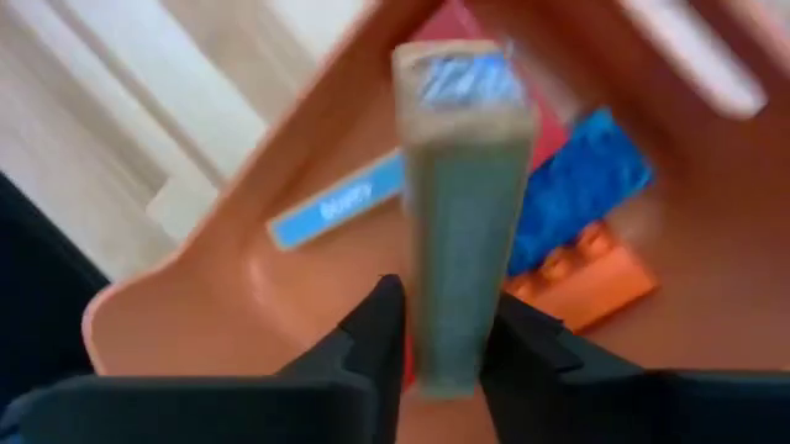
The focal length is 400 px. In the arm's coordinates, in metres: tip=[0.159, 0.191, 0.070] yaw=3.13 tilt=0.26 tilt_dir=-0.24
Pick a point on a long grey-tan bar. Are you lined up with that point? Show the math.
Long grey-tan bar: at (463, 185)
Spot straight below the gripper: (439, 291)
Gap right in the image ≈ 0.010 m
Gap up in the image ≈ 0.039 m
Image right, in the arm's axes = (cos(yaw), sin(yaw)) = (cos(3.13), sin(3.13)) = (-1.000, 0.012)
Image up, in the arm's axes = (-sin(yaw), cos(yaw)) = (-0.012, -1.000)
Move = gap right × image right + gap up × image up = 0.010 × (-1.000, 0.012) + 0.039 × (-0.012, -1.000) = (-0.010, -0.039) m
Target = tip + move = (0.159, 0.191) + (-0.010, -0.039) = (0.149, 0.152) m
Length of the move = √((-0.010)² + (-0.039)²) = 0.040 m
Lined up (within 0.02 m)? 0.040 ≥ 0.02, so no
